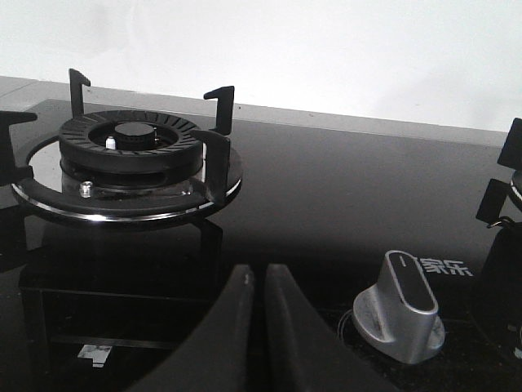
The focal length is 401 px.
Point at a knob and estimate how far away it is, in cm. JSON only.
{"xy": [400, 306], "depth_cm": 17.9}
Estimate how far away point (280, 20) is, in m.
0.533
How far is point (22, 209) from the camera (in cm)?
26.4
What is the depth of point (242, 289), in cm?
9.6
